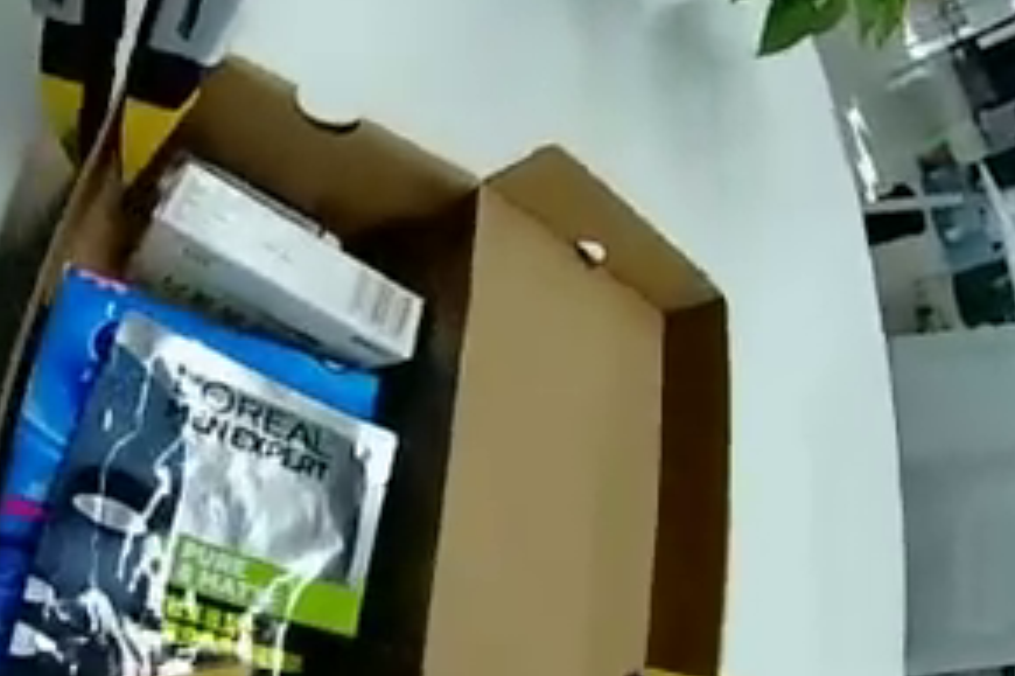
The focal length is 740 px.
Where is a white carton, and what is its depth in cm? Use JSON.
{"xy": [218, 246], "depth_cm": 26.9}
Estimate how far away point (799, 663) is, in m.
0.540
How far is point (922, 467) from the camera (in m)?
0.791
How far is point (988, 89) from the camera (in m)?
4.043
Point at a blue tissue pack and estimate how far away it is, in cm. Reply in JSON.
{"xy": [89, 306], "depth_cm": 23.9}
